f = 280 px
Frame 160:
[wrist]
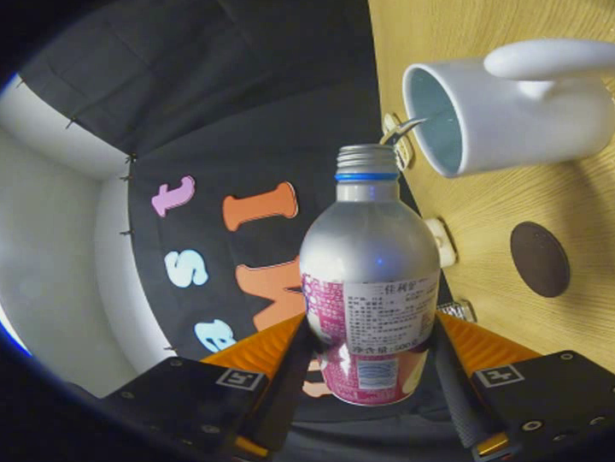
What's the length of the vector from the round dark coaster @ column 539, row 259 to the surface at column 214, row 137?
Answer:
112.0 cm
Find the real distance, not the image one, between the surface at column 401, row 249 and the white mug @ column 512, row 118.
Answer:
6.8 cm
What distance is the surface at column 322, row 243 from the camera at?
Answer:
10.7 cm
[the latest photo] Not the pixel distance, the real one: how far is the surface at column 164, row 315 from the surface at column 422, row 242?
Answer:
128.8 cm
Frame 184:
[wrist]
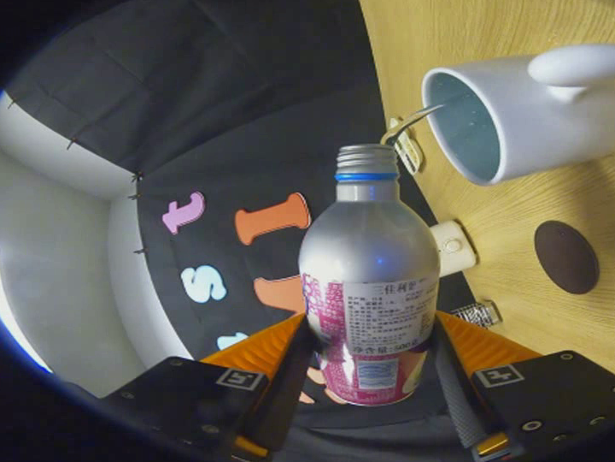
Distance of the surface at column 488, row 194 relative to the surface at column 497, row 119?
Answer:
23.1 cm
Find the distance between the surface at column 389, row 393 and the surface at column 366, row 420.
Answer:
101.1 cm
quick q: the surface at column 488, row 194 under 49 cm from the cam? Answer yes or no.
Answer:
yes
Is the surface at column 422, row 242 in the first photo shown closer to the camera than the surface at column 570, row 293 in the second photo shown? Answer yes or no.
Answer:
yes
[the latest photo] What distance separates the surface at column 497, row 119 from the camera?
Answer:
6.4 cm
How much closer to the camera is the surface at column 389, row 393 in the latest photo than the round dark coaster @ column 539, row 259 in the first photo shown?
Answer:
4.9 cm
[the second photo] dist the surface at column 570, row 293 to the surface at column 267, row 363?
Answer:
23.4 cm
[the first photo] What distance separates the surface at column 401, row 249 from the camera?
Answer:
9.8 cm
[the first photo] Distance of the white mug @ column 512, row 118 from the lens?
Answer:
6.8 cm
